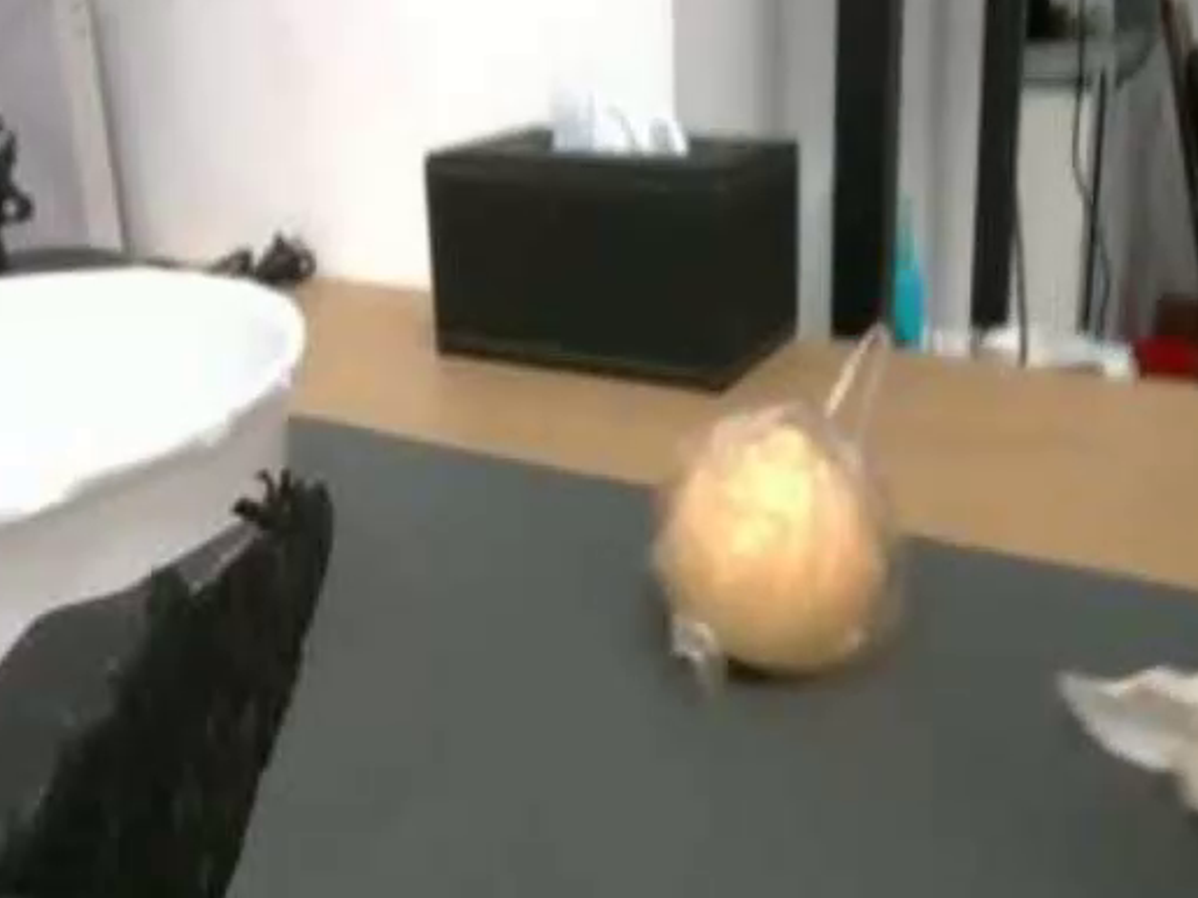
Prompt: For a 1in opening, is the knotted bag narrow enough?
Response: No.

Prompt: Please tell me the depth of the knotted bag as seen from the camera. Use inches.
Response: About 14.7in from the camera.

